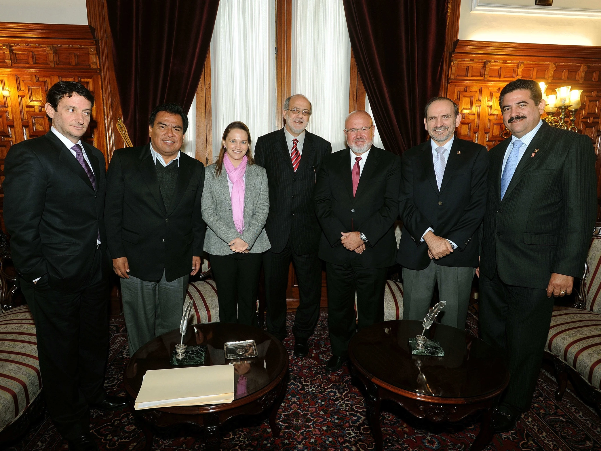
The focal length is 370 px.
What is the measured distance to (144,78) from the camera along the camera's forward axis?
351 centimetres

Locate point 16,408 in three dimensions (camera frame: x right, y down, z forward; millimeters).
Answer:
(-1462, 943, 1889)

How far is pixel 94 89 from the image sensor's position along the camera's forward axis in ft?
11.7

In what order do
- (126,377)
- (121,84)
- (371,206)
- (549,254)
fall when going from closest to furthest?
(126,377) < (549,254) < (371,206) < (121,84)

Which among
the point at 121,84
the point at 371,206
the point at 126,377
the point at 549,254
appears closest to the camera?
the point at 126,377

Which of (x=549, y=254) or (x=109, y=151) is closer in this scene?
(x=549, y=254)

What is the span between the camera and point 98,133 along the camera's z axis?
3.63 m

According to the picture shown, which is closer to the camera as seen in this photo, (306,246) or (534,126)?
(534,126)

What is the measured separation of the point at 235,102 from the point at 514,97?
2576mm

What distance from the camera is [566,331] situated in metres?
2.53

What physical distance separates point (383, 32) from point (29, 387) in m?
4.04

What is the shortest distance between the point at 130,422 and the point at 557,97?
456 centimetres

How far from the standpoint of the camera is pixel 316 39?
12.5 ft

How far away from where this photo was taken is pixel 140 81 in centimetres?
350

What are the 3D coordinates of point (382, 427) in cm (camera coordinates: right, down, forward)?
(51, 125, 229)

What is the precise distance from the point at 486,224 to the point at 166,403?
212cm

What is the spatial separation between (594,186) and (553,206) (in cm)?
22

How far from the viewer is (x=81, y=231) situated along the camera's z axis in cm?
203

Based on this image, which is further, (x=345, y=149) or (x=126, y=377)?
(x=345, y=149)

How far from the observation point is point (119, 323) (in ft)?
12.0

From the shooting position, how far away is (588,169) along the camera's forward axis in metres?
2.06

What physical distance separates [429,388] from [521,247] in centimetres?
109

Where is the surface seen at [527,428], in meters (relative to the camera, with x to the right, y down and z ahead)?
(1.40, 1.25, 2.29)
